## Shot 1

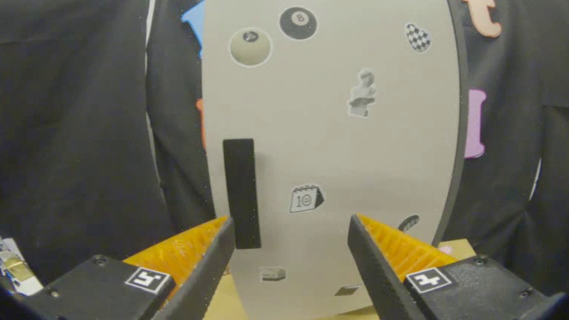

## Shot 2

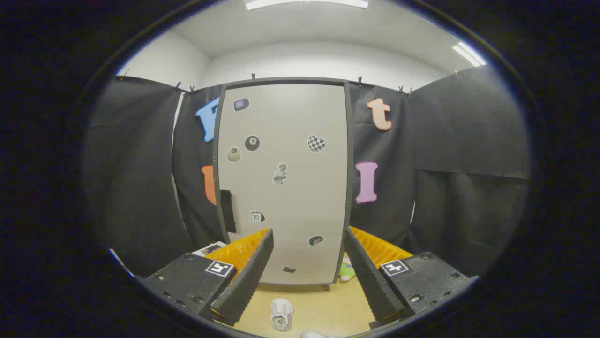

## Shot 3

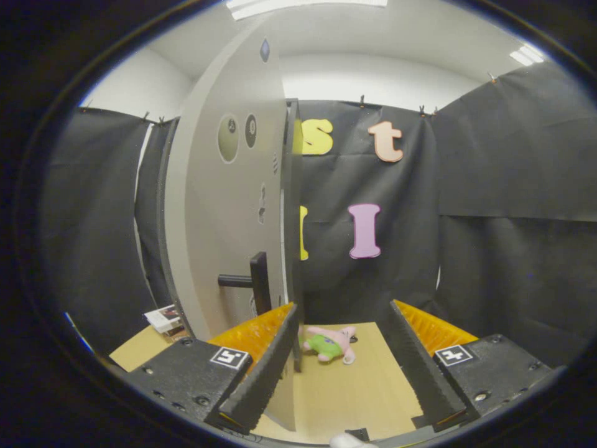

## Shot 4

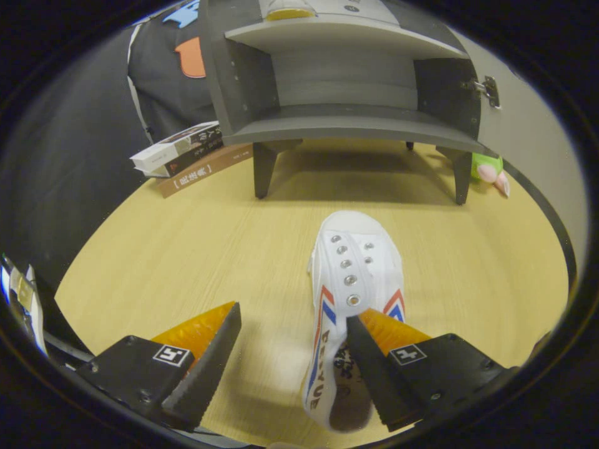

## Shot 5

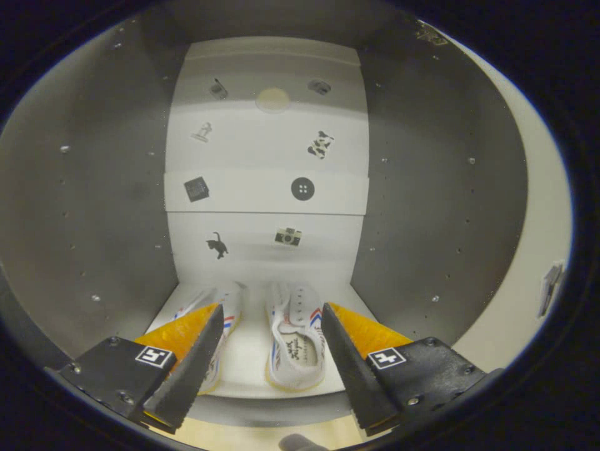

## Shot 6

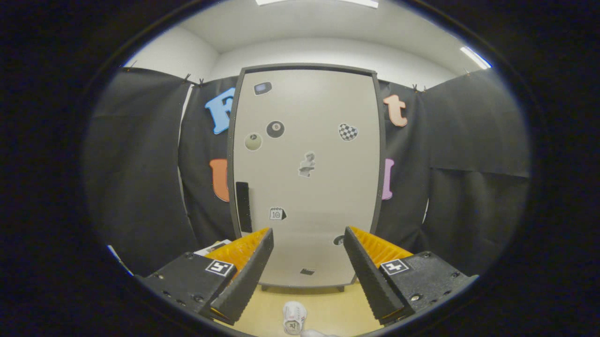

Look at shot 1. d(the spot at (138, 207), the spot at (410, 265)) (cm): 117
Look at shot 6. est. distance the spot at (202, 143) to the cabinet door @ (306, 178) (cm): 91
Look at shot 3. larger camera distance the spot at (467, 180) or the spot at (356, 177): spot at (356, 177)
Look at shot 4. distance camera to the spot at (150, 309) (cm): 16
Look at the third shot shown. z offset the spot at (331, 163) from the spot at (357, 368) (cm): 45
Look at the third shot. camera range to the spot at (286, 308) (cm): 15
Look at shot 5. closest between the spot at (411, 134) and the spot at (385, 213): spot at (411, 134)
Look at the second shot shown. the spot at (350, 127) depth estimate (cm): 37
